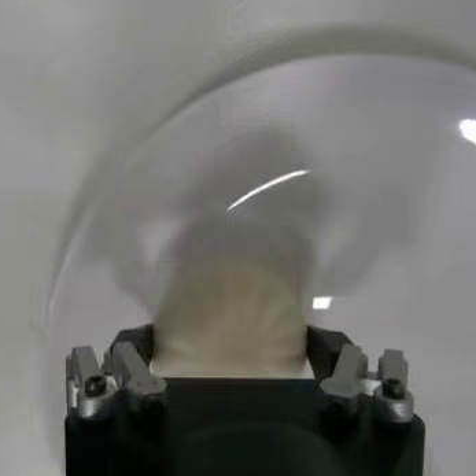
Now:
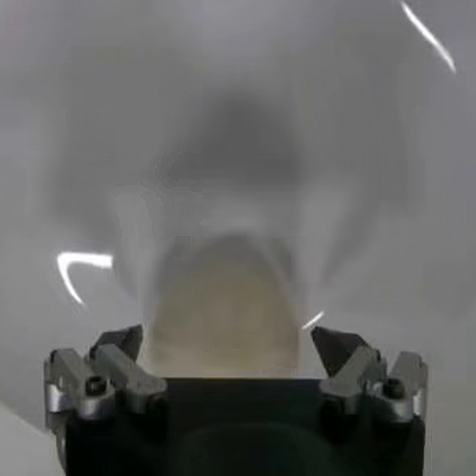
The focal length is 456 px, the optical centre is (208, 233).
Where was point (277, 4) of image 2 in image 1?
[422, 203]
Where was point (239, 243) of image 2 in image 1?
hidden
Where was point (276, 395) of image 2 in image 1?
on the gripper
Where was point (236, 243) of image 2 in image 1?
hidden
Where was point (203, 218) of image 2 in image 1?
hidden
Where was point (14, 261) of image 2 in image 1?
hidden
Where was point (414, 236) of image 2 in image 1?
out of view
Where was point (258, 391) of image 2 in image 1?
on the gripper
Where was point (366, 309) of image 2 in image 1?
out of view
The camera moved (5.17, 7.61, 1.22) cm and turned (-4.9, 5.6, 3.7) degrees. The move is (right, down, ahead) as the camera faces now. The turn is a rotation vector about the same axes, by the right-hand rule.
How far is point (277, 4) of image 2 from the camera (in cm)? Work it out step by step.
Same point in image 1: (422, 203)
Lens distortion: small
Corrected for the turn = (422, 203) rotated by (4.9, -5.6, -3.7) degrees = (368, 153)
Shift in y = 153 - 4 = 149 px
Pixels from centre = 153 - 233 = -80 px
Depth = (focal length * move down - pixels from centre * move ahead) / shift = (456 * 7.61 - (-80) * 1.22) / 149 = (3470.16 - (-97.6)) / 149 = 3567.76 / 149 = 23.9 cm
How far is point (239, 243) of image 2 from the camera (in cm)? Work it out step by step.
Same point in image 1: hidden, so can't triangulate
Depth ≈ 25.8 cm
